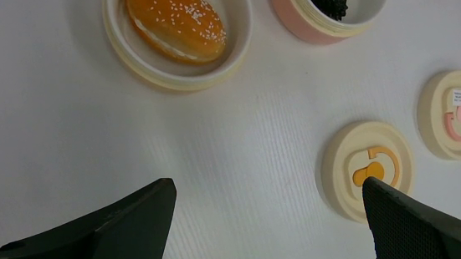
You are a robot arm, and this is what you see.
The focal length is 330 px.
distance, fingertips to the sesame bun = 0.158 m
